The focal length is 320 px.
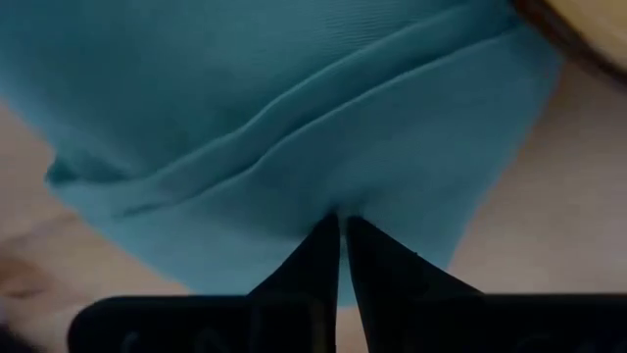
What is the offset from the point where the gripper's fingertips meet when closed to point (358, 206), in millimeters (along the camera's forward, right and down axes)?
(2, 5, -10)

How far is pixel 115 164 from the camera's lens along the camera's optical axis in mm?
112

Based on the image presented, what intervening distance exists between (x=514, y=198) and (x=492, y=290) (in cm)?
4.6

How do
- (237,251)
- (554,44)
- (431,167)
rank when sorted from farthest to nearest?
1. (237,251)
2. (431,167)
3. (554,44)

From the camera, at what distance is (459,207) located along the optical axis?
10.5 centimetres

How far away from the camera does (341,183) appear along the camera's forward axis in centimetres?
10.6

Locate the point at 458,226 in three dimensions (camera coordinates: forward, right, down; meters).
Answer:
(0.110, 0.050, 0.016)

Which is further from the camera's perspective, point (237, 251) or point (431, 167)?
point (237, 251)

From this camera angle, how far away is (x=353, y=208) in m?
0.112

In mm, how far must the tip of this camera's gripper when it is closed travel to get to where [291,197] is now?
23

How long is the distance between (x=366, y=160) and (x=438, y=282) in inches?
1.85

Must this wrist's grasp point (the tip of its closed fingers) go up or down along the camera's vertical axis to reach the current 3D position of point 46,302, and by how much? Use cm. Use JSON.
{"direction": "down", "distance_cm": 4.7}

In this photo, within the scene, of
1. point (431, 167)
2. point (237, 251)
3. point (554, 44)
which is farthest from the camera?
point (237, 251)

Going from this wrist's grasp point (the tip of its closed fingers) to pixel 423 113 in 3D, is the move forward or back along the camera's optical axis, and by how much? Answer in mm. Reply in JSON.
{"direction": "back", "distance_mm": 19}

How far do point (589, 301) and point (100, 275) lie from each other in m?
0.179

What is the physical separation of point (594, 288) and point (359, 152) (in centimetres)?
10.7

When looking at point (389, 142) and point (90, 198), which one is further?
point (90, 198)

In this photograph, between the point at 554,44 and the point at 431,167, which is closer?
the point at 554,44

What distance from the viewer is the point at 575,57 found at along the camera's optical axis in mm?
76

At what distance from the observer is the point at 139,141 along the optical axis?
0.106 metres

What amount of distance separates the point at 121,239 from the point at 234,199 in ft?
0.195

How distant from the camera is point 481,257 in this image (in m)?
0.117

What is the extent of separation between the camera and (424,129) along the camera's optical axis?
0.093 meters

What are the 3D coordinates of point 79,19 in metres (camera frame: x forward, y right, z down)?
(0.086, -0.065, -0.044)

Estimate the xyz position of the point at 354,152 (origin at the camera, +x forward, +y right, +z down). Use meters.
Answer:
(0.100, 0.012, -0.008)

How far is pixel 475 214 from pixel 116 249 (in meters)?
0.146

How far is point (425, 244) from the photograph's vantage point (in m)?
0.116
